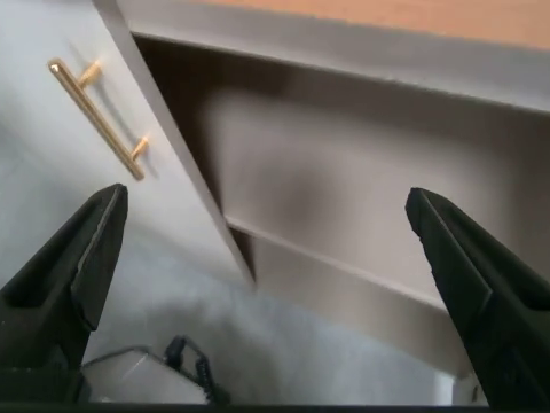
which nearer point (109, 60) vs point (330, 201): point (109, 60)
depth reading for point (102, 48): 0.26 m
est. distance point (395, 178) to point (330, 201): 0.09 m
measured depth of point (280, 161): 0.54 m
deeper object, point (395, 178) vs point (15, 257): point (15, 257)
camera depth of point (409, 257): 0.45 m
